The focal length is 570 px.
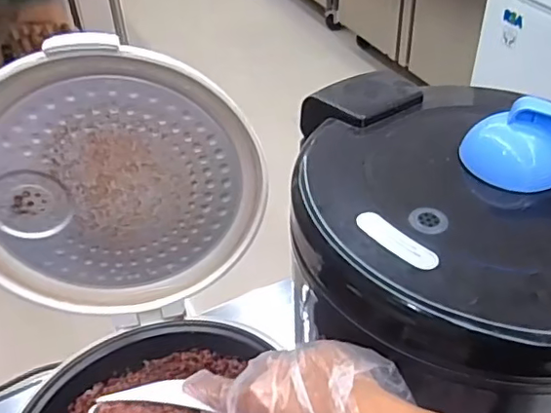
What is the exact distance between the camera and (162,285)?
23.22 inches

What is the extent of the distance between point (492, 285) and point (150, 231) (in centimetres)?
31.9

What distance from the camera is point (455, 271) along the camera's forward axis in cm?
40.6

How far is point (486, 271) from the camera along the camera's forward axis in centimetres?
40.2

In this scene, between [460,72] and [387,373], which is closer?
[387,373]

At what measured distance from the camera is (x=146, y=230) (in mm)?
557

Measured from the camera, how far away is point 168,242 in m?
0.569

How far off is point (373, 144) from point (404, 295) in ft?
0.614

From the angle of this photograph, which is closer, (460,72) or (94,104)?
(94,104)

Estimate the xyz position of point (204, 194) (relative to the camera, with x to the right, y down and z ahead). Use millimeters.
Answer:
(-62, -10, 555)

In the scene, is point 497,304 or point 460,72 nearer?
point 497,304

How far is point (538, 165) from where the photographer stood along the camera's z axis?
47.8 centimetres

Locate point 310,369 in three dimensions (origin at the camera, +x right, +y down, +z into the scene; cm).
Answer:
(2.4, 10.6, 36.6)

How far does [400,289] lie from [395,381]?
0.066 meters

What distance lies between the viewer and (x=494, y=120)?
1.643 feet

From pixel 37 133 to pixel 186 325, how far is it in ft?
0.712

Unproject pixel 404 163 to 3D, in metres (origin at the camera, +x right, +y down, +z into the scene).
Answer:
(0.121, -0.040, 0.520)

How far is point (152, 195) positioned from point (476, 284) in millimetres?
300

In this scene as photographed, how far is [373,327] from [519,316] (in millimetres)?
108

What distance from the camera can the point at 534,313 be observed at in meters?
0.369

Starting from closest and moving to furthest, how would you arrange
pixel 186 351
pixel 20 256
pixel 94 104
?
pixel 94 104 → pixel 20 256 → pixel 186 351

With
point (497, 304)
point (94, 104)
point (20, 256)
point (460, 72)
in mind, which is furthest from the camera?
point (460, 72)

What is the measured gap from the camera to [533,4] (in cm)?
194.2
